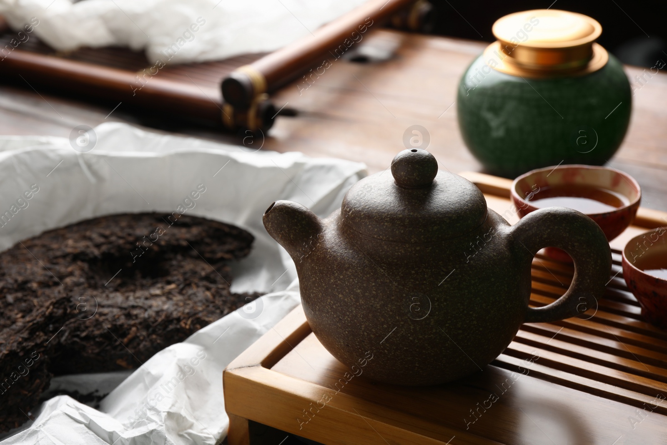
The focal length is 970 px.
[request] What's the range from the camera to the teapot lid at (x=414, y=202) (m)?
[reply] 0.397 m or so.
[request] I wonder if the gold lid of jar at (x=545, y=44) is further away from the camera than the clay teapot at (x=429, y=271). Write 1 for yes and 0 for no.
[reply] 1
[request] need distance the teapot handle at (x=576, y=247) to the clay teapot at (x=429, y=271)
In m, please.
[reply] Looks like 0.064 m.
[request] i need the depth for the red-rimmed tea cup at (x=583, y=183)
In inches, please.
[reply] About 20.7 in.
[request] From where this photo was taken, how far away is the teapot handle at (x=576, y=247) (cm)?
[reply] It's roughly 40.3 cm from the lens.
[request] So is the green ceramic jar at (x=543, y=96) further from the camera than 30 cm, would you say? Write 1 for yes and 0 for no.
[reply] 1
